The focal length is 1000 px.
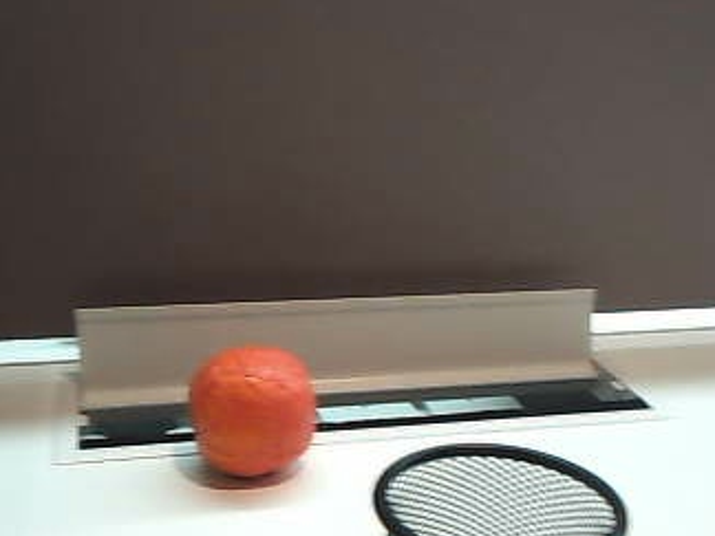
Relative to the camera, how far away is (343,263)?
715 mm

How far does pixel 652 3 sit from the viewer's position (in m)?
0.71

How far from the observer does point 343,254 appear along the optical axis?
28.06 inches

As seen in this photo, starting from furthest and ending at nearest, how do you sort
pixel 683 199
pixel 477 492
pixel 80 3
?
pixel 683 199 → pixel 80 3 → pixel 477 492

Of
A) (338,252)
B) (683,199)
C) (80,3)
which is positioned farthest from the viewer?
(683,199)

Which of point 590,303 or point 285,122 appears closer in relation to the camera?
point 285,122

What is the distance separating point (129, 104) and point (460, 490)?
1.219 feet

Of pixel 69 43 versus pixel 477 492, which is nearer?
pixel 477 492

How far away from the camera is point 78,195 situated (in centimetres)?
65.6

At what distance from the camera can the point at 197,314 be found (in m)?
0.66

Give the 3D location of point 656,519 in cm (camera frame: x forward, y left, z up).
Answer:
(52.6, -16.0, -13.5)

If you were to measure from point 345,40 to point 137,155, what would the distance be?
154mm

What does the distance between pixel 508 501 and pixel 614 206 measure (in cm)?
41.5

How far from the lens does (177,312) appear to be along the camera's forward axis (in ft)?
2.17

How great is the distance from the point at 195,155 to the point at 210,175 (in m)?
0.02

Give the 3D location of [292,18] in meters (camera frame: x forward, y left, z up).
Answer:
(0.654, 0.041, 0.158)

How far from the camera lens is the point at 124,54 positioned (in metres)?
0.64

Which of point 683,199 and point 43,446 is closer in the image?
point 43,446

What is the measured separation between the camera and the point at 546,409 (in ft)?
2.16

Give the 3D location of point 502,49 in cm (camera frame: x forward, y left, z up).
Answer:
(69.3, -9.8, 14.7)

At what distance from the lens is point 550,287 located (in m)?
0.76

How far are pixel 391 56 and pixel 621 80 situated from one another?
170mm
